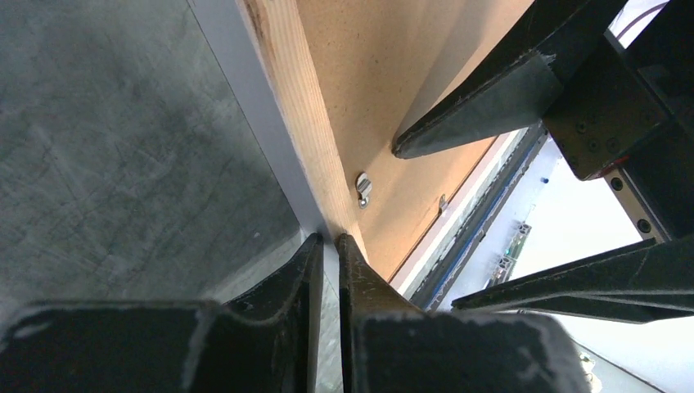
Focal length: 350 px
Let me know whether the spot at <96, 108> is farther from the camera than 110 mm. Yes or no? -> No
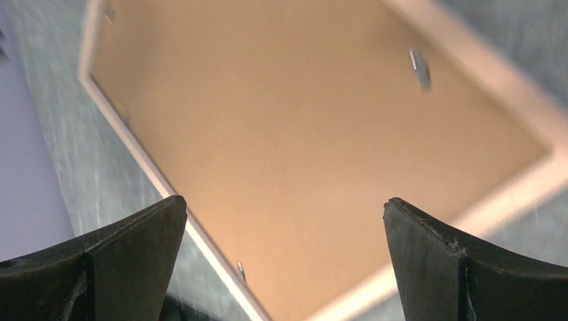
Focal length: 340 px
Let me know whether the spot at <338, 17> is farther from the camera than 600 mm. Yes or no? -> No
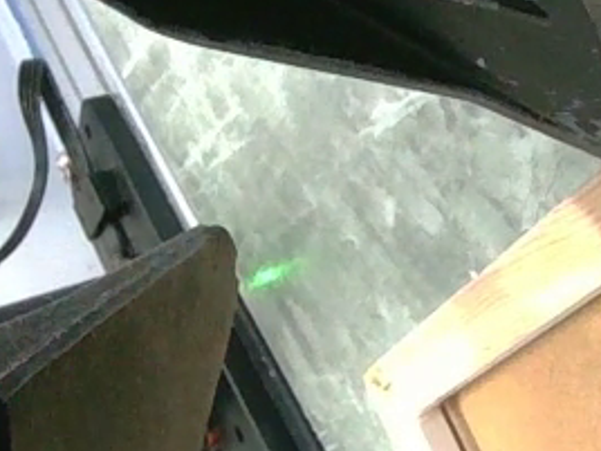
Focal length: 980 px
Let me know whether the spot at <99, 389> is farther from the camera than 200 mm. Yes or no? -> No
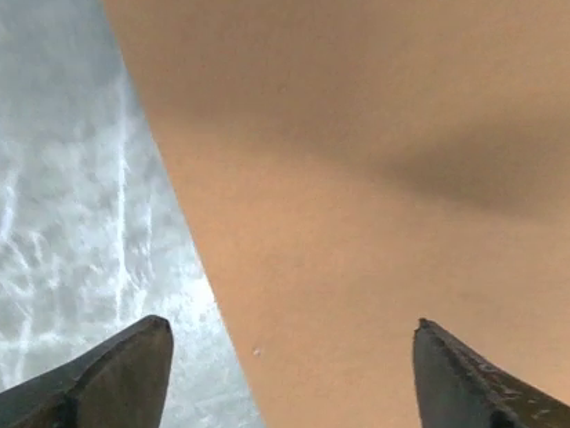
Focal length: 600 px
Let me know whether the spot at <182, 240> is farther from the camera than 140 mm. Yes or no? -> Yes
